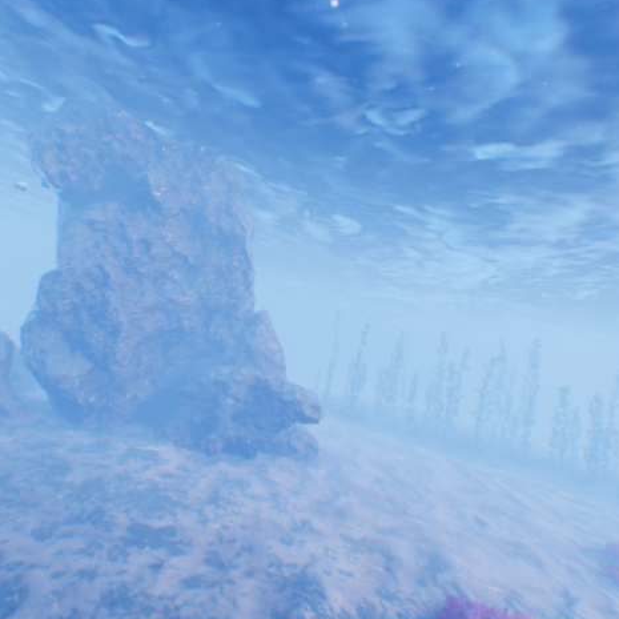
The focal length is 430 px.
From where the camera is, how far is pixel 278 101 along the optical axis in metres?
14.6

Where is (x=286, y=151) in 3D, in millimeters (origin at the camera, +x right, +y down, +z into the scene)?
(-1024, -6990, 18349)

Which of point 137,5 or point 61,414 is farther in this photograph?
point 61,414

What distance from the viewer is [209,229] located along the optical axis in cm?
1956

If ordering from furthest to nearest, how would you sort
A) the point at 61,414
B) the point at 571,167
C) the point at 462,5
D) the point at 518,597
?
the point at 61,414 → the point at 571,167 → the point at 518,597 → the point at 462,5

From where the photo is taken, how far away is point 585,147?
13.6 metres

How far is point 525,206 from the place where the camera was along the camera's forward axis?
1902 centimetres

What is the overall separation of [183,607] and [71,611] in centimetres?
172

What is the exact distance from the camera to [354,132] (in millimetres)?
15604

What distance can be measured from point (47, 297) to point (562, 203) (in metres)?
20.7

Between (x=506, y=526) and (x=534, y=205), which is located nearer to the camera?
(x=506, y=526)

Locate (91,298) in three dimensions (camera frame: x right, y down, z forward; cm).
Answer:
(-831, -44, 1590)

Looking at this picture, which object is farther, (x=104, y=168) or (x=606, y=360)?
(x=606, y=360)

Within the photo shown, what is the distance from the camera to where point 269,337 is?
21057 mm

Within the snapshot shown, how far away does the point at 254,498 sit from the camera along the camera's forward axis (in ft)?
41.6

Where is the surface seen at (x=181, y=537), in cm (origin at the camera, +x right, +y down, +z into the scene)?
(-284, 500, 958)

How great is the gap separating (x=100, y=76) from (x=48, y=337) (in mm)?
9912

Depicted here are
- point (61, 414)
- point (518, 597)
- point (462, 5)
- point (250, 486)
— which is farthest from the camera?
point (61, 414)

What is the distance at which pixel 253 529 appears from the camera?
1073 cm

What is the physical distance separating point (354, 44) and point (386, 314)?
64.9 metres

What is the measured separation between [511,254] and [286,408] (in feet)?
59.0

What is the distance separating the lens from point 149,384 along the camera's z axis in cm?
1815

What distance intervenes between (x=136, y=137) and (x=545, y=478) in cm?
2938
